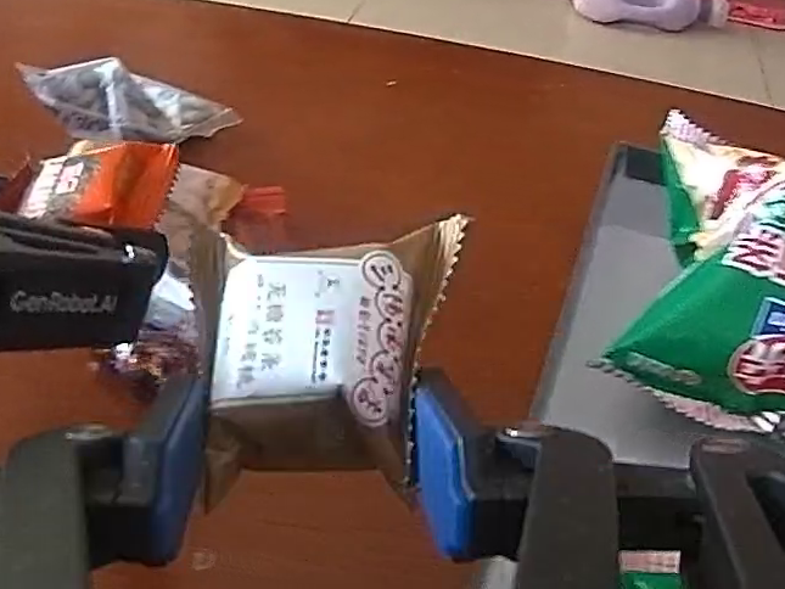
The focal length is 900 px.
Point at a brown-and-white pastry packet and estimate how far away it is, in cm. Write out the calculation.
Position in the image: (309, 338)
Opposite edges: (330, 249), (341, 470)
Span in the image = √((341 - 330)² + (470 - 249)²) = 221 px
Real span ≈ 3.2 cm
Distance = focal length · real span / span in the image = 900 · 3.2 / 221 = 13.0 cm
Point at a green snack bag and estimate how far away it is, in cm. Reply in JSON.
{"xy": [769, 334], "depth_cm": 24.3}
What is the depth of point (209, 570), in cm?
24.6
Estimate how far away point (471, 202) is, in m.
0.41
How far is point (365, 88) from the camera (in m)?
0.50
